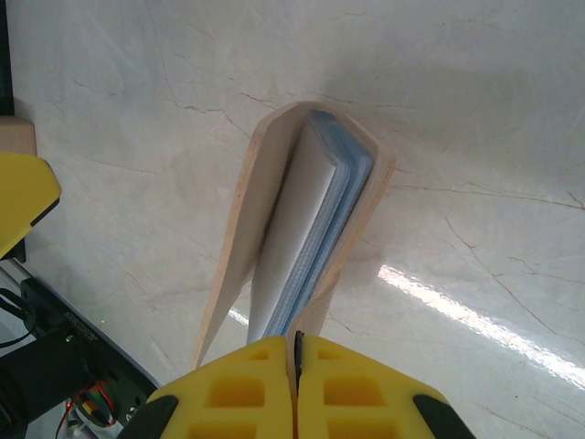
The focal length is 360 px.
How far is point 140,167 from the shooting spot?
24.3 centimetres

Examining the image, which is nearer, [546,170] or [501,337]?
[546,170]

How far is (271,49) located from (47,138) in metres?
0.228

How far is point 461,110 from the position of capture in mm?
137

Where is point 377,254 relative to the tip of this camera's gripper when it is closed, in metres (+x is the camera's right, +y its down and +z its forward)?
(0.041, -0.019, 0.078)

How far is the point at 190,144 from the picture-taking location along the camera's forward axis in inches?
8.43

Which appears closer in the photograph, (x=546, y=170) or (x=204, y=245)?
(x=546, y=170)

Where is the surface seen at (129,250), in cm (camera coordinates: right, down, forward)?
(-12.2, 2.3, 27.5)

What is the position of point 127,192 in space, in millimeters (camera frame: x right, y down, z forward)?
(-116, -20, 258)

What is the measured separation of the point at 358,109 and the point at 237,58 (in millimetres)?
71

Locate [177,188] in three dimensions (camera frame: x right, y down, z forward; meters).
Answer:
(-0.071, -0.020, 0.230)

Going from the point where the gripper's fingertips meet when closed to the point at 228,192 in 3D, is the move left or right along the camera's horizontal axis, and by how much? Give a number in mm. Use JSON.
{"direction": "left", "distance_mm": 36}

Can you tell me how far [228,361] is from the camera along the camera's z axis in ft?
0.246

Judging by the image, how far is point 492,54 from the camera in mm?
128

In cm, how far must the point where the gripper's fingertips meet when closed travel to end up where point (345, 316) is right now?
10.2

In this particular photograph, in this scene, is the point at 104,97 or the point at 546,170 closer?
the point at 546,170

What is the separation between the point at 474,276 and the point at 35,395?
0.345 m

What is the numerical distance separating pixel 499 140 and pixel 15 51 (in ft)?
1.144

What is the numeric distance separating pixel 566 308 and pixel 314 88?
0.137 metres

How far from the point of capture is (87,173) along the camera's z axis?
27.8 cm

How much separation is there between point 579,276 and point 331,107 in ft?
0.387

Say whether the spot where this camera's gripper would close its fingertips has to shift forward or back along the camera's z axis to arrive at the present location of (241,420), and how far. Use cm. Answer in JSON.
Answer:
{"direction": "back", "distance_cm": 3.6}

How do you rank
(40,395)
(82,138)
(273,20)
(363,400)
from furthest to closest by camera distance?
(40,395) → (82,138) → (273,20) → (363,400)

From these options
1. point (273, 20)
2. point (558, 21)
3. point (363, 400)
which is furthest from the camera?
point (273, 20)

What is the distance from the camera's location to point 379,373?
6.9 centimetres

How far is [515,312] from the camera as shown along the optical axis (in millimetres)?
146

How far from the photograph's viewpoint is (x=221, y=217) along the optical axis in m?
0.216
